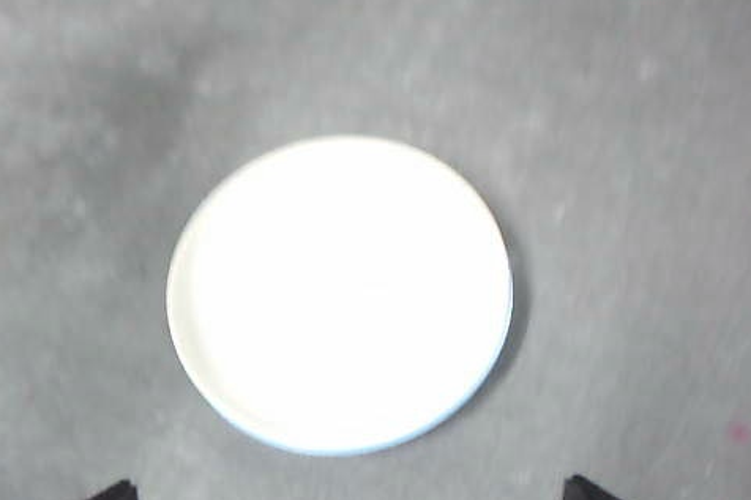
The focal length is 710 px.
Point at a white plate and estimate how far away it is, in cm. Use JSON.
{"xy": [340, 286], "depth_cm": 44.9}
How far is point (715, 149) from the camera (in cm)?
45.6
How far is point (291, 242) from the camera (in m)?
0.47
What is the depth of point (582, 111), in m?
0.49
